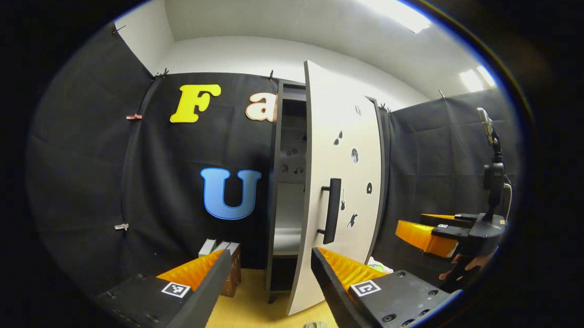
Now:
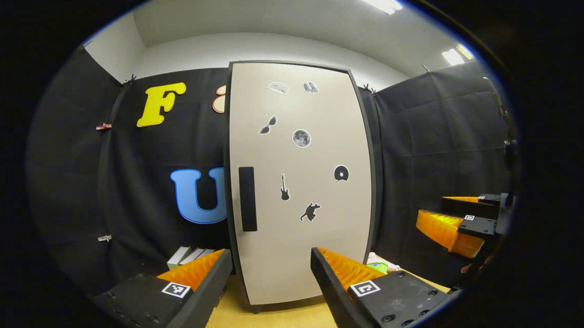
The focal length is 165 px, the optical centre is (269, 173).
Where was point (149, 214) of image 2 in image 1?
[173, 206]
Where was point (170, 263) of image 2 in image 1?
[201, 253]
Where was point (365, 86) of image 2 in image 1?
[382, 105]
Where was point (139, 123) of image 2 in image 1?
[172, 119]
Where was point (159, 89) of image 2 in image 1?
[193, 88]
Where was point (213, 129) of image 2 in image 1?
[245, 134]
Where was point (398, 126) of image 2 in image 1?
[407, 146]
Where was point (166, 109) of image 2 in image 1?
[201, 108]
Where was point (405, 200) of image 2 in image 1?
[404, 214]
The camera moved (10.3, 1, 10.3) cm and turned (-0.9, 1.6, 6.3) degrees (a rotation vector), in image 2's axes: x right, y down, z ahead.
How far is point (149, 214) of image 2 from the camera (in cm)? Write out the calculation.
Match in image 1: (173, 206)
Lens distortion: too large to triangulate
Depth by eye ≈ 68.6 cm
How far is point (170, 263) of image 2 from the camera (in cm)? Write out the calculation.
Match in image 1: (201, 253)
Lens distortion: too large to triangulate
Depth by eye ≈ 39.0 cm
